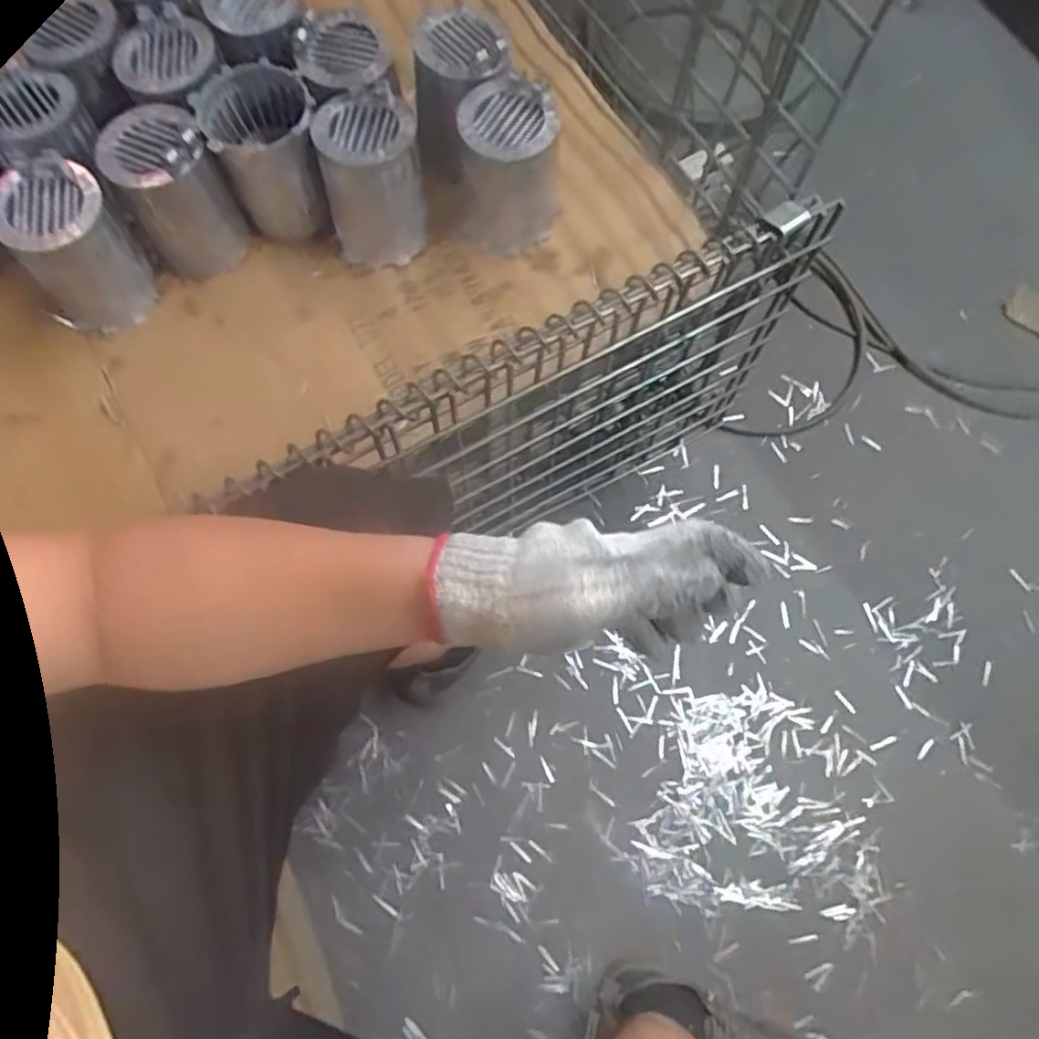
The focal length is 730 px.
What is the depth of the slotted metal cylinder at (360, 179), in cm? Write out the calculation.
Edge pixels: (359, 93), (379, 268)
Real size ≈ 16.1 cm
Size in the image = √((379 - 359)² + (268 - 93)²) = 176 px
Distance from the camera = focal length × real size / size in the image = 730 × 16.1 / 176 = 66.8 cm
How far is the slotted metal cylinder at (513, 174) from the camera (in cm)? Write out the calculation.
Edge pixels: (502, 75), (519, 251)
Real size ≈ 16.7 cm
Size in the image = √((519 - 502)² + (251 - 75)²) = 177 px
Distance from the camera = focal length × real size / size in the image = 730 × 16.7 / 177 = 68.9 cm
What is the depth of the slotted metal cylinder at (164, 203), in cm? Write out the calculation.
Edge pixels: (128, 109), (214, 277)
Real size ≈ 16.5 cm
Size in the image = √((214 - 128)² + (277 - 109)²) = 189 px
Distance from the camera = focal length × real size / size in the image = 730 × 16.5 / 189 = 63.7 cm
